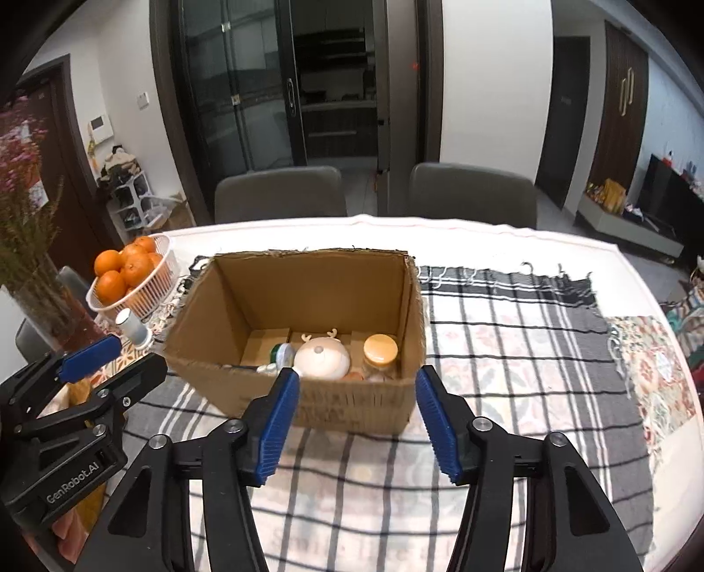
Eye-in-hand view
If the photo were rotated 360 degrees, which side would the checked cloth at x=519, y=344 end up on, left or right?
right

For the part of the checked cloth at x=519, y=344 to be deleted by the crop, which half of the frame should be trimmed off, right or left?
right

